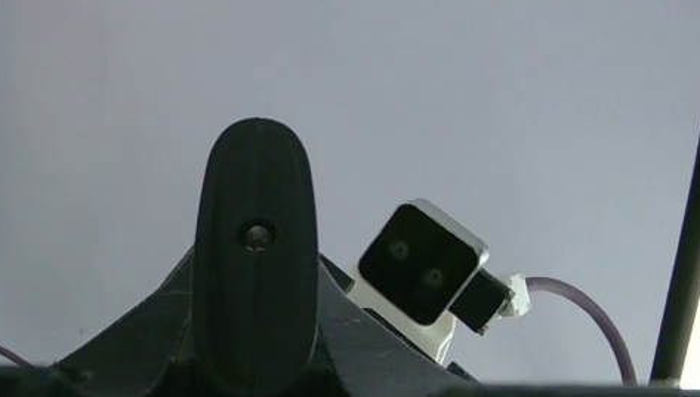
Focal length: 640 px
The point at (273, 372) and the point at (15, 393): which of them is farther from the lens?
the point at (273, 372)

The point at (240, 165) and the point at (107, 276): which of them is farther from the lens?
the point at (107, 276)

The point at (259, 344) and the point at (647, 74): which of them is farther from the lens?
the point at (647, 74)

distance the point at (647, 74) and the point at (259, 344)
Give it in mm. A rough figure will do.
903 mm

